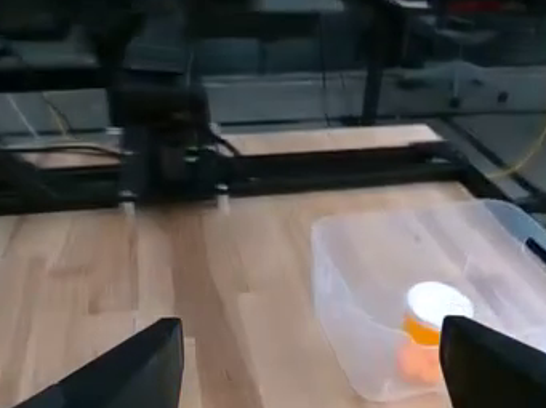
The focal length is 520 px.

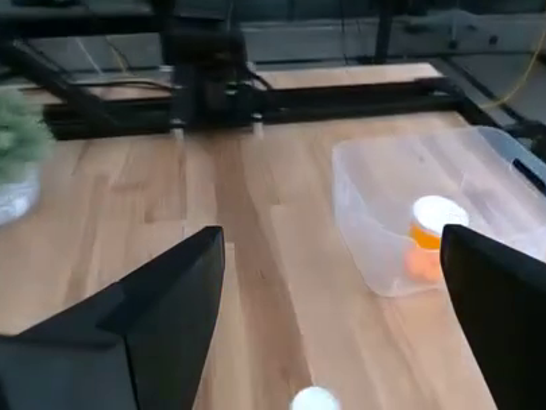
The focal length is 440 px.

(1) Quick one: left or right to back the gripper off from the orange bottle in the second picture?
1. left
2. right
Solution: 1
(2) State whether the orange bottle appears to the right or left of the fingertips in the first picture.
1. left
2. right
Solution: 2
